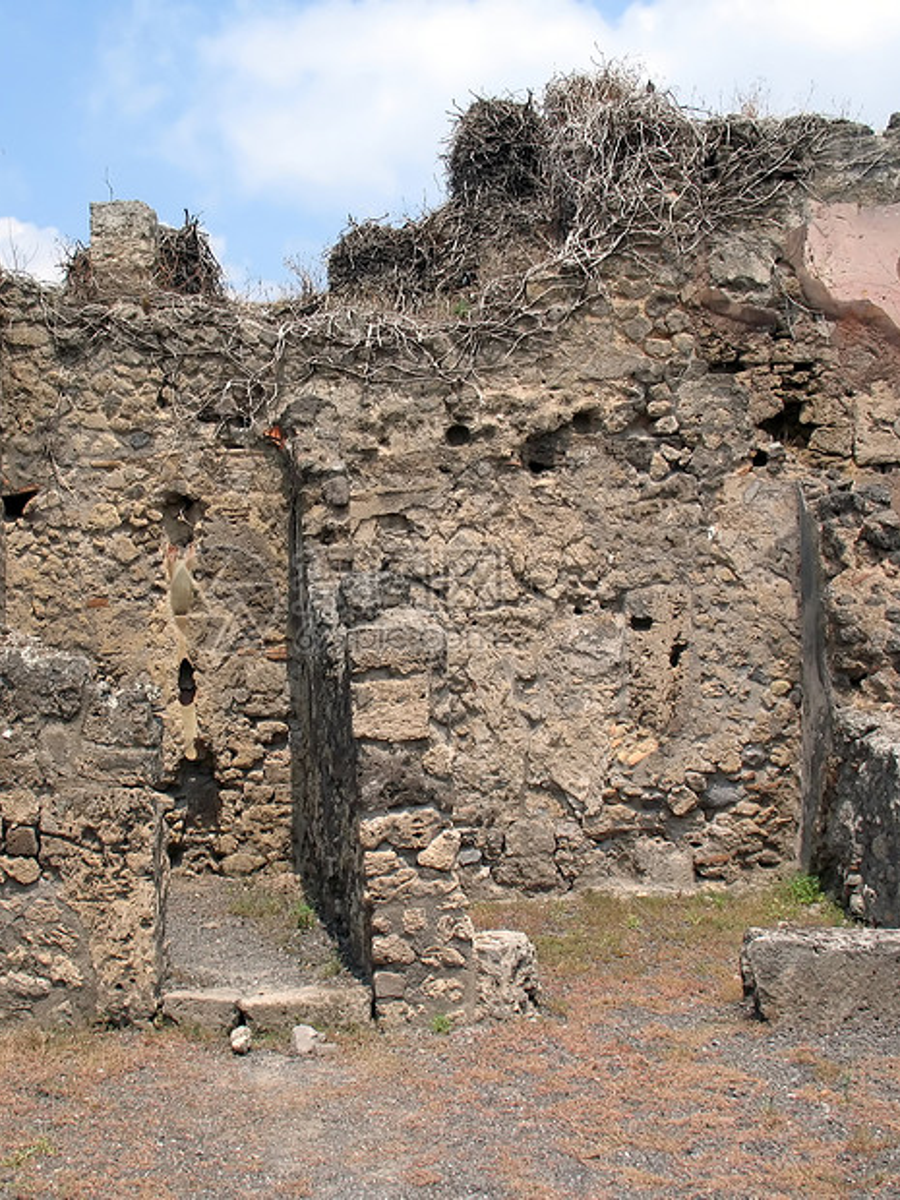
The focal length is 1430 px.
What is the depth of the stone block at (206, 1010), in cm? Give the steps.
Edge pixels: (162, 1005), (239, 1011)
Actual size ~ 32.6 cm
Size in pixels = sqrt((239 - 162)**2 + (1011 - 1005)**2) = 77 px
Distance = focal length * actual size / size in pixels = 1430 * 32.6 / 77 = 605.4 cm
